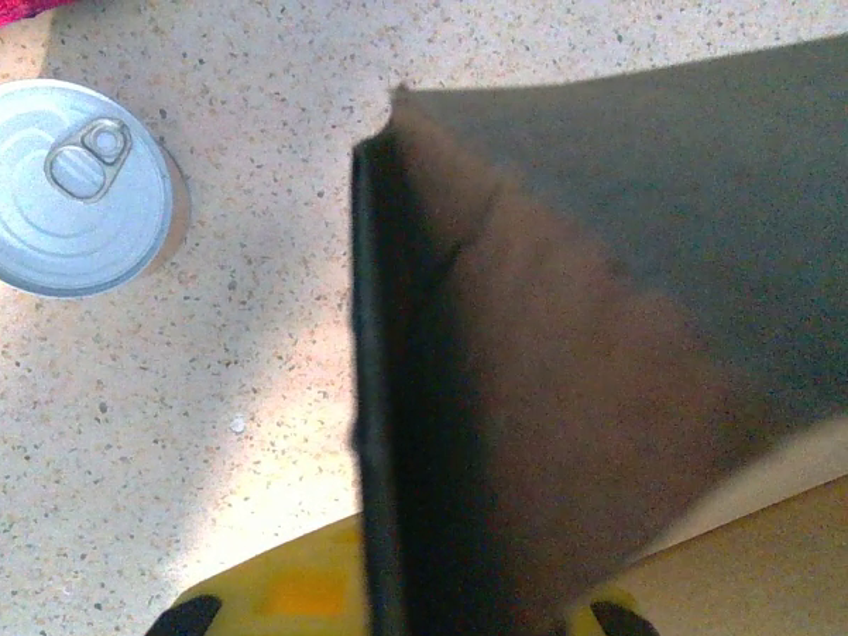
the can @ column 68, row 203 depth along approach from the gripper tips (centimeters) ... 12.5
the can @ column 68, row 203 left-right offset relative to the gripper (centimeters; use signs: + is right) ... -12.0
